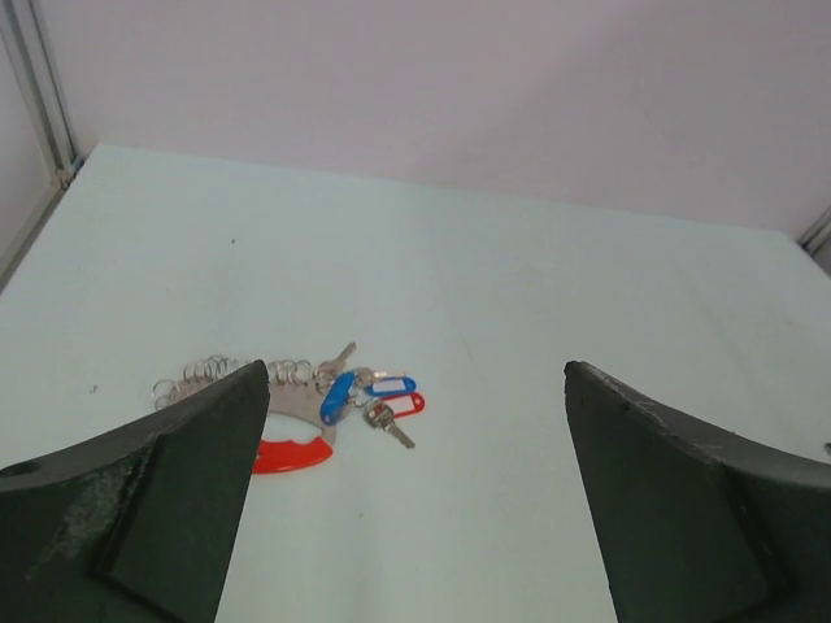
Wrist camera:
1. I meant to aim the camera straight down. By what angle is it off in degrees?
approximately 46 degrees
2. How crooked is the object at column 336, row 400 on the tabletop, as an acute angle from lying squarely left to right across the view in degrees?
approximately 73 degrees
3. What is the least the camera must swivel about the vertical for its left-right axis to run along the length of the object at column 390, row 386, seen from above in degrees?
approximately 14 degrees
